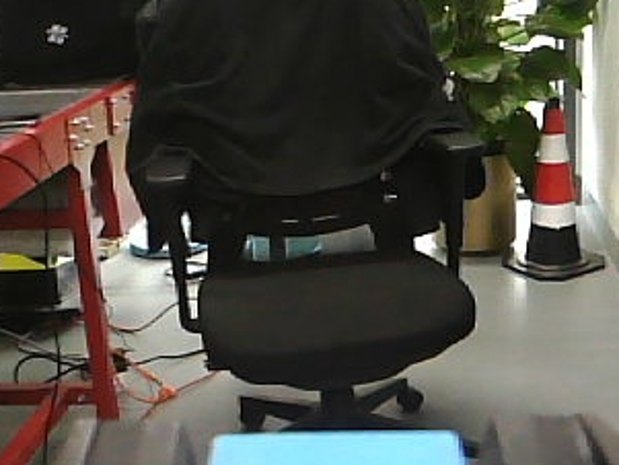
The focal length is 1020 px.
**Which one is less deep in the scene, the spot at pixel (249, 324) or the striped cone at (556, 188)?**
the spot at pixel (249, 324)

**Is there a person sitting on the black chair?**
No, nobody is.

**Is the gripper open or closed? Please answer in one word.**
Open

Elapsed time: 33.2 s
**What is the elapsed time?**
The elapsed time is 33.2 seconds.

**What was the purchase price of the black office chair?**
The price of the chair cannot be determined from the photo.

